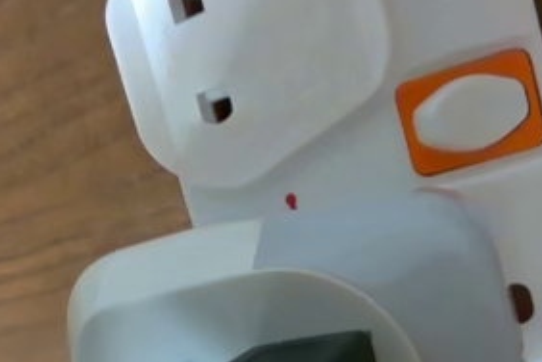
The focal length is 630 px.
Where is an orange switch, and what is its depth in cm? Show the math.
Position in the image: (471, 106)
Edge pixels: (403, 130), (539, 94)
Size in pixels = √((539 - 403)² + (130 - 94)²) = 141 px
True size ≈ 2.1 cm
Depth = focal length · true size / size in pixels = 630 · 2.1 / 141 = 9.4 cm
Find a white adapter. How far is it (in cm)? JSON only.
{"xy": [381, 268], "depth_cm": 7.6}
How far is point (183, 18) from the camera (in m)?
0.111
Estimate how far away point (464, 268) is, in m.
0.075
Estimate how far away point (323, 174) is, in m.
0.105
